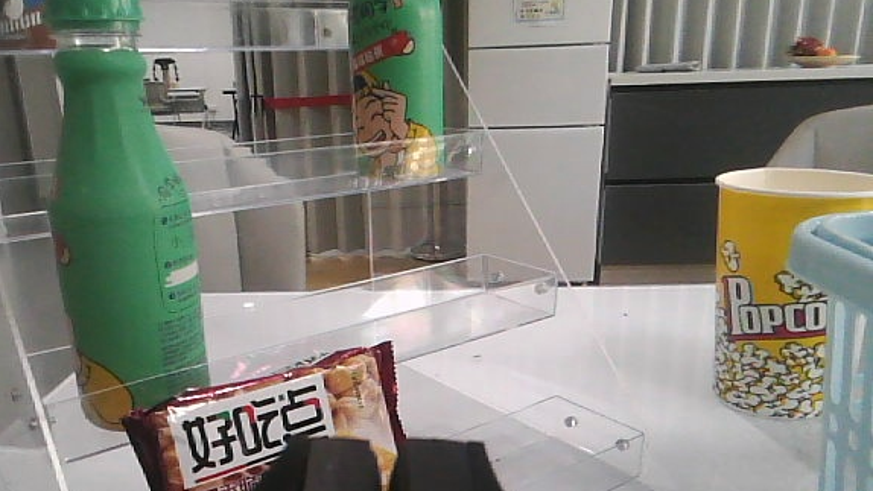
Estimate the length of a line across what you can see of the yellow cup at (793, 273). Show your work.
Real size ≈ 19.7 cm
Edges: (791, 417), (795, 169)
Apparent size = √((795 - 791)² + (417 - 169)²) = 248 px
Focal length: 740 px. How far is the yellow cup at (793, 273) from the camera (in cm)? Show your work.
Depth = focal length · real size / apparent size = 740 · 19.7 / 248 = 58.8 cm
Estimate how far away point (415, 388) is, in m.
0.67
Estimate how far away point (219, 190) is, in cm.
45.3
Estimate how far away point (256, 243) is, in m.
1.64
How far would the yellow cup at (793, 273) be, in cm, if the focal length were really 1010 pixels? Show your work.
Depth = focal length · real size / apparent size = 1010 · 19.7 / 248 = 80.2 cm
